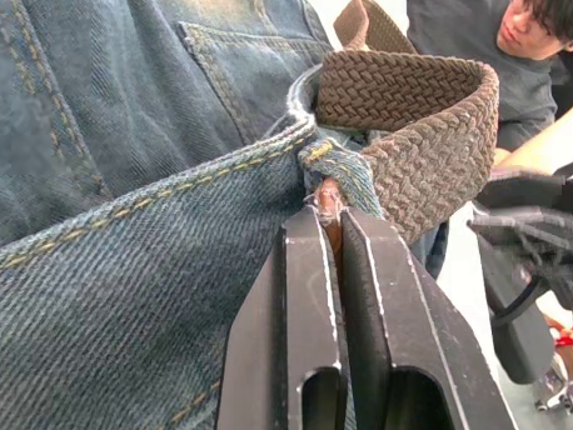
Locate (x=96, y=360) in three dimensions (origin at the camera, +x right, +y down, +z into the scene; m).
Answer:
(-0.032, 0.025, 0.085)

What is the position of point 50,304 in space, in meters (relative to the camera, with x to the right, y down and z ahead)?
(-0.039, 0.015, 0.082)

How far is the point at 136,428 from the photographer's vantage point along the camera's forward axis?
0.092m

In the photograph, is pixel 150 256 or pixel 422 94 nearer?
pixel 150 256

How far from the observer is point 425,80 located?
172 millimetres

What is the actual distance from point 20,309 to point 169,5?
0.466 ft

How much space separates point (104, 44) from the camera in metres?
0.139

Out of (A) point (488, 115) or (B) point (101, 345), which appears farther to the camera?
(A) point (488, 115)

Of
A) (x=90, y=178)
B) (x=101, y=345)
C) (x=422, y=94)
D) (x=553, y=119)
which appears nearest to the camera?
(x=101, y=345)

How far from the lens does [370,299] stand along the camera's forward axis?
7.0 cm

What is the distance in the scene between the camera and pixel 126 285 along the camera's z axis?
89 millimetres

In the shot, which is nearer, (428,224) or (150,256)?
(150,256)

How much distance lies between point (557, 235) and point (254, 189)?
156 mm

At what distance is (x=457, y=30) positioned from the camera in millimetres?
906

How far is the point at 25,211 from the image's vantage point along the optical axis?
0.345 ft

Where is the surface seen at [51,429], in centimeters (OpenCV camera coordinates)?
(-3.7, 3.4, 8.0)

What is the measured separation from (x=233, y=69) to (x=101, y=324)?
0.440ft

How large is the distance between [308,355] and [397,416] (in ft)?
0.046

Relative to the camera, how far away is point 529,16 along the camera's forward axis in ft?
2.819

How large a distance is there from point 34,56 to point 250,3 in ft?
0.472

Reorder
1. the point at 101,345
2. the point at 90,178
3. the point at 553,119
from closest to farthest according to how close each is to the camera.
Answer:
the point at 101,345 → the point at 90,178 → the point at 553,119

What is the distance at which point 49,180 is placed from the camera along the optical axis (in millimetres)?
111

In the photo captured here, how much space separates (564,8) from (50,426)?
990mm
